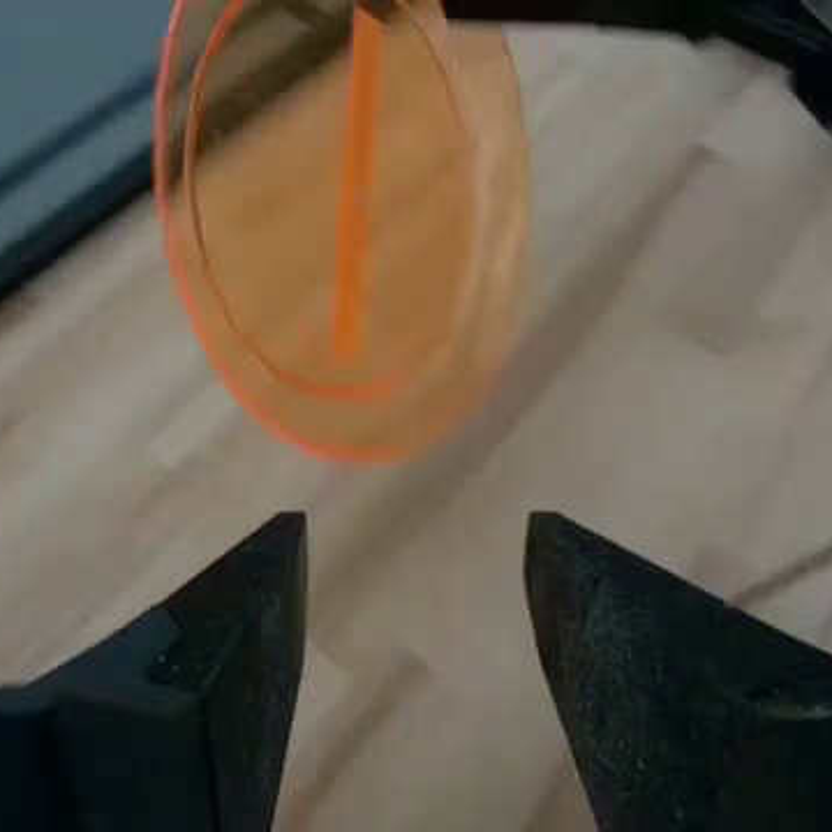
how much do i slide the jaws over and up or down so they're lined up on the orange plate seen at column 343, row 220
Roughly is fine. 2 cm to the left, 4 cm up.
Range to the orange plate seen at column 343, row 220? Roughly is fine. 22 cm.
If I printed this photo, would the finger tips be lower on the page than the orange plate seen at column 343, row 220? Yes.
